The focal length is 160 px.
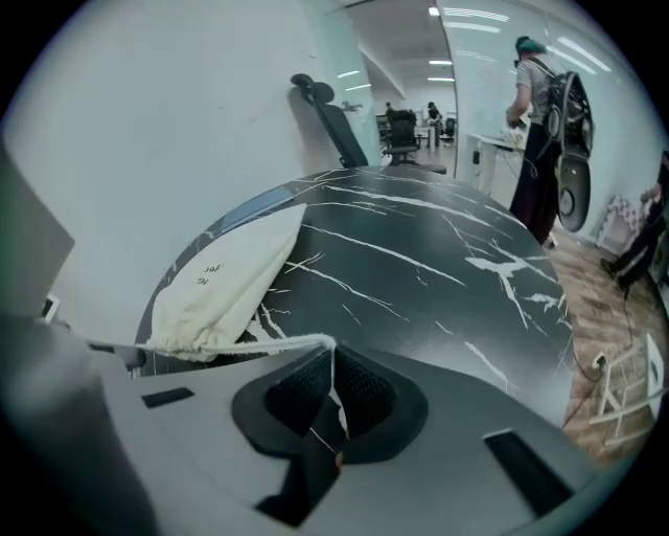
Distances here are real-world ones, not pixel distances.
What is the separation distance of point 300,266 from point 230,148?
58.3 centimetres

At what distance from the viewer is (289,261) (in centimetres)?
21.4

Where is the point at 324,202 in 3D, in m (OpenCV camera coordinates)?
(-0.019, -0.140, 0.325)

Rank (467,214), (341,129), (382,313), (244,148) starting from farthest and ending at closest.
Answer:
1. (341,129)
2. (244,148)
3. (467,214)
4. (382,313)

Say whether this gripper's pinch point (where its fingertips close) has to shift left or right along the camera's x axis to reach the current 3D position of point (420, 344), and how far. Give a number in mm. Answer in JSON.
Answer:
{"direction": "right", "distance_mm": 76}

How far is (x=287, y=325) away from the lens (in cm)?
14.7

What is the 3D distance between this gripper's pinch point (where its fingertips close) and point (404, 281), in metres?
0.098

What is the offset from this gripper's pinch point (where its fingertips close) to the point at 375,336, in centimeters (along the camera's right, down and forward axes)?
(4.2, 0.4, 1.5)

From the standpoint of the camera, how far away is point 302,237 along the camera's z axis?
24.8 centimetres

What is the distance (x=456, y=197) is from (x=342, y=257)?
0.255 meters

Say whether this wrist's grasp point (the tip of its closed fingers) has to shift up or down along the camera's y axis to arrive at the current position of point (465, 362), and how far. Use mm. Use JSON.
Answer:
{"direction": "down", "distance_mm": 19}

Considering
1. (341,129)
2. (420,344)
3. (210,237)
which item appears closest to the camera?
(420,344)

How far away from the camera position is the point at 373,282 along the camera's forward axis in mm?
159

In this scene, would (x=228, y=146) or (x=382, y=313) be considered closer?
(x=382, y=313)

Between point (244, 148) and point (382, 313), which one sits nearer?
point (382, 313)

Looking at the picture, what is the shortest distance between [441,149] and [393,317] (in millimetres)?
5423

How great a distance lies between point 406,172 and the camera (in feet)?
1.209

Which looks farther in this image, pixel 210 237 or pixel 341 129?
pixel 341 129

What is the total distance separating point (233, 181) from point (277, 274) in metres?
0.519

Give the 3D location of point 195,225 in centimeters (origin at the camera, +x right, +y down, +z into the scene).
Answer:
(-44.1, -13.4, 40.2)

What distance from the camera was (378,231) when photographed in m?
0.213

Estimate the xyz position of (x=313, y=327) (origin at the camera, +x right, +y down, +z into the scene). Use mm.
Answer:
(-19, 55, 140)

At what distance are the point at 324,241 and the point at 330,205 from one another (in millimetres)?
117

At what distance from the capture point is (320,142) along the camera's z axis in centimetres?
83.2

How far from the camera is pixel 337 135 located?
0.557m

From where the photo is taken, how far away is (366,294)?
0.151m

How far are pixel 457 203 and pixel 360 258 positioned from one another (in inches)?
8.45
